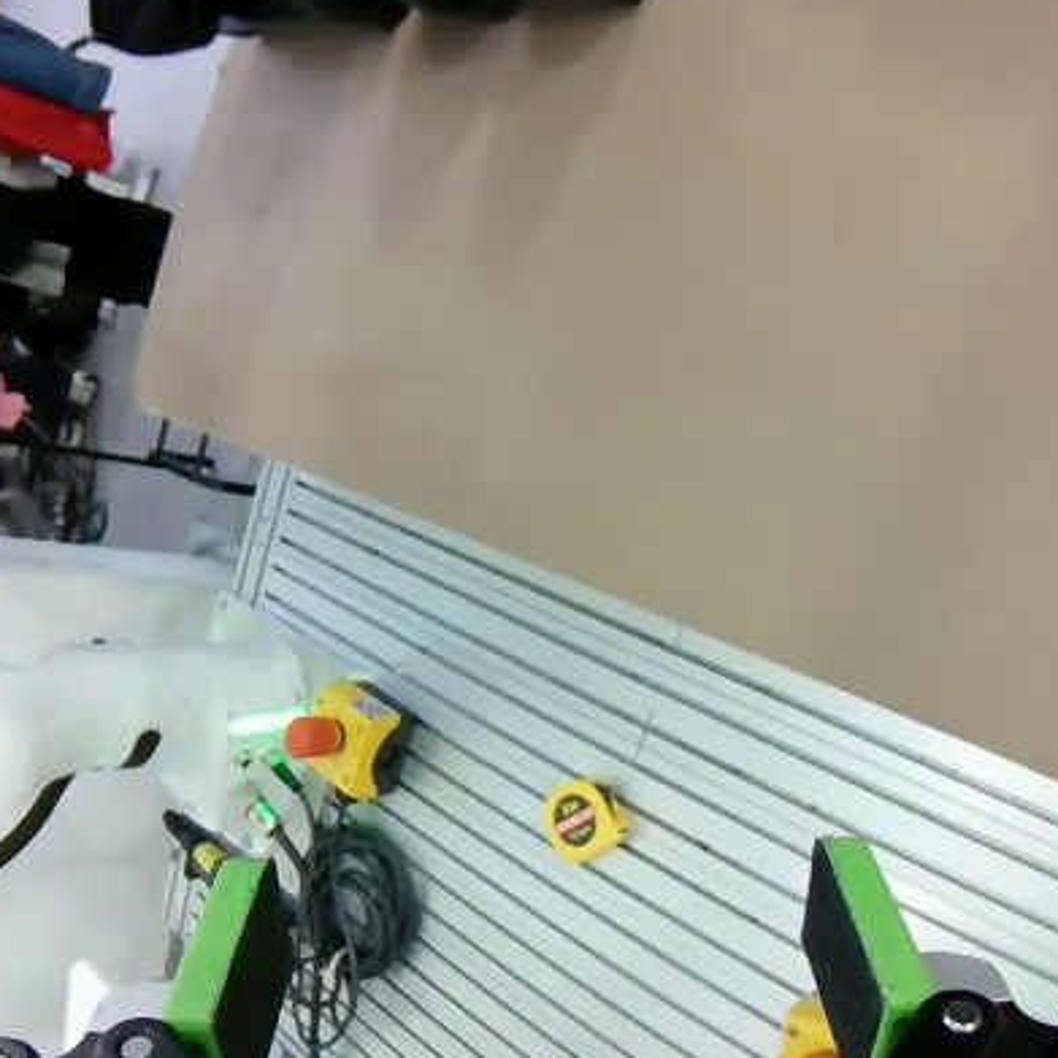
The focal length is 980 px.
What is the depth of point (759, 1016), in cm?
63.2
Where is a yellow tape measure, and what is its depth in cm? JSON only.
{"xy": [583, 821], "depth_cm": 71.4}
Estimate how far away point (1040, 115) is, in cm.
41.1
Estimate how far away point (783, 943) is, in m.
0.627
